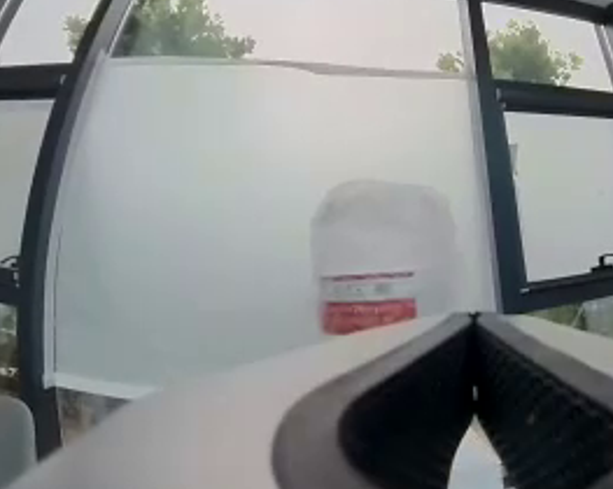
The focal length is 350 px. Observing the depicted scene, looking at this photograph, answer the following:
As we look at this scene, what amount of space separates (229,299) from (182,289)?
0.17 m

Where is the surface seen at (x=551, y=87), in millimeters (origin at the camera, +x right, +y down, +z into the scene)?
(991, -641, 1114)

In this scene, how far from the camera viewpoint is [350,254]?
592 millimetres

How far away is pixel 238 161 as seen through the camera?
4.329 ft

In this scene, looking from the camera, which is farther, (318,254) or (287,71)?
(287,71)

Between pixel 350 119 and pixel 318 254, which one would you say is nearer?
pixel 318 254

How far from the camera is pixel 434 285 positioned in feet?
1.92

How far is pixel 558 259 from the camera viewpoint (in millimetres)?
1087

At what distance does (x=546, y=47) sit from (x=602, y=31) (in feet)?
1.55

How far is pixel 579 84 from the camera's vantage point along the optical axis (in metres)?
1.18

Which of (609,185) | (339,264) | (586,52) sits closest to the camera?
(339,264)

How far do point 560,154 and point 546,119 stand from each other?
0.550 feet

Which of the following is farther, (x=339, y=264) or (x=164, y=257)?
(x=164, y=257)

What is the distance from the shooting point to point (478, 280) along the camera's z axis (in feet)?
3.77

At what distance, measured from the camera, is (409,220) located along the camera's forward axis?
575 millimetres

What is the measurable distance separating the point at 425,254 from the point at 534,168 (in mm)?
904

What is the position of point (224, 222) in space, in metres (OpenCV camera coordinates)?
(-0.280, -0.071, 1.303)

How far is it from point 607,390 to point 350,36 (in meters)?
1.57

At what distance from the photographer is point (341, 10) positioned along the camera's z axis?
53.61 inches

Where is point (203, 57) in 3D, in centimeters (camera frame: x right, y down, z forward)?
(-47.2, -73.2, 140.7)

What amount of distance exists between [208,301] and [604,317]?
1.50 m

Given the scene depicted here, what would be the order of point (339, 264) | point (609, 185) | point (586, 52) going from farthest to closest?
1. point (586, 52)
2. point (609, 185)
3. point (339, 264)

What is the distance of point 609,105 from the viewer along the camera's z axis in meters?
1.06
